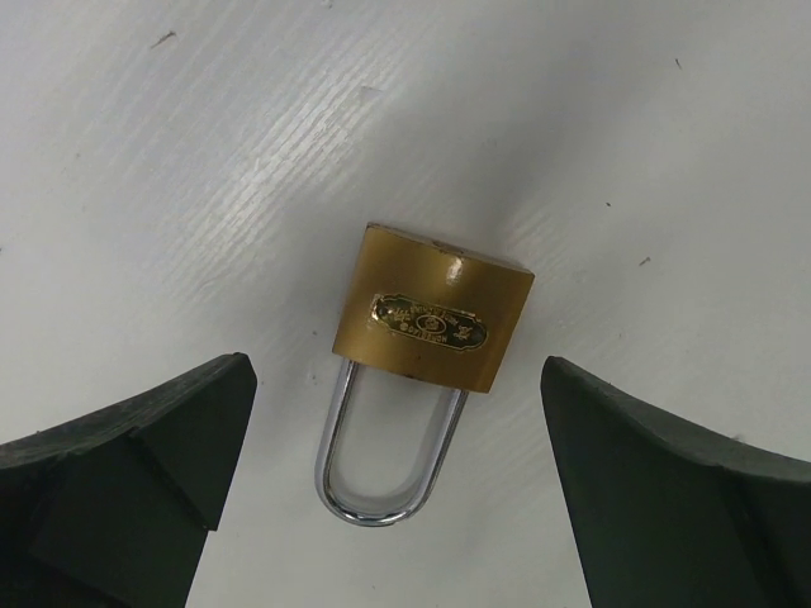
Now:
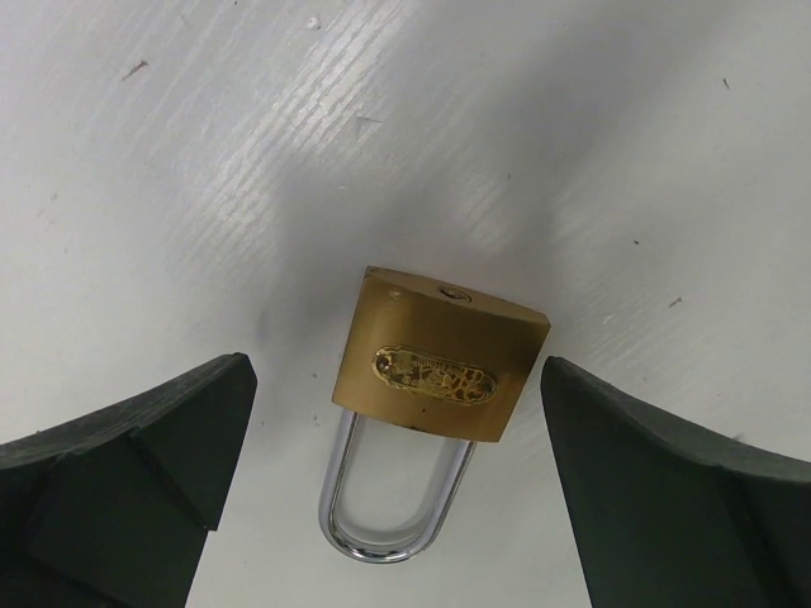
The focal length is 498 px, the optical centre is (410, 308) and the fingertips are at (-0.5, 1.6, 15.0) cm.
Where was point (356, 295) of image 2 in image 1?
[358, 247]
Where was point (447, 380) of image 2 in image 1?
[442, 327]
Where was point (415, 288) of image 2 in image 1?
[412, 238]
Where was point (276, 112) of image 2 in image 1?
[290, 80]
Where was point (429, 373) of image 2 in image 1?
[425, 319]
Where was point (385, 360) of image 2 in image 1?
[384, 307]
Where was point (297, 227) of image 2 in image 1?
[303, 187]
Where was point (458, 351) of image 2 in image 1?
[451, 299]
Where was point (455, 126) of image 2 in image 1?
[450, 95]
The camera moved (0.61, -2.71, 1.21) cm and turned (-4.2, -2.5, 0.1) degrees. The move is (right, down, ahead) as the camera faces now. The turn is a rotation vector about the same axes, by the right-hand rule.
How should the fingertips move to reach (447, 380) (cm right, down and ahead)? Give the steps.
In image 1: (442, 327)
Lens distortion: small
Corrected for the turn = (442, 327) rotated by (4.2, 2.5, -0.1) degrees = (464, 290)
Disparity in y = 290 - 380 = -90 px
Pixels from centre = 290 - 308 = -18 px
Depth = (focal length × move down - pixels from centre × move ahead) / disparity = (498 × (-2.71) - (-18) × 1.21) / (-90) = (-1349.58 - (-21.78)) / (-90) = -1327.8 / (-90) = 14.8 cm
Right of the camera = (x - centre x) × depth / focal length = (447 - 410) × 14.8 / 498 = 1.1 cm
Down from the camera = (y - centre y) × depth / focal length = (380 - 308) × 14.8 / 498 = 2.1 cm
Offset = (right, down, depth) - fingertips = (1.1, 2.1, 14.8) - (-0.5, 1.6, 15.0) = (1.6, 0.5, -0.2) cm
Would the fingertips close on that exact spot? yes
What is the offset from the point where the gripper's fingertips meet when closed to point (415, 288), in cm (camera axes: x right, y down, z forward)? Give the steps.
In image 1: (412, 238)
Lens distortion: small
Corrected for the turn = (412, 238) rotated by (4.2, 2.5, -0.1) degrees = (434, 200)
Disparity in y = 200 - 288 = -88 px
Pixels from centre = 200 - 308 = -108 px
Depth = (focal length × move down - pixels from centre × move ahead) / disparity = (498 × (-2.71) - (-108) × 1.21) / (-88) = (-1349.58 - (-130.68)) / (-88) = -1218.9 / (-88) = 13.9 cm
Right of the camera = (x - centre x) × depth / focal length = (415 - 410) × 13.9 / 498 = 0.1 cm
Down from the camera = (y - centre y) × depth / focal length = (288 - 308) × 13.9 / 498 = -0.6 cm
Offset = (right, down, depth) - fingertips = (0.1, -0.6, 13.9) - (-0.5, 1.6, 15.0) = (0.6, -2.2, -1.1) cm
Would the fingertips close on that exact spot? no
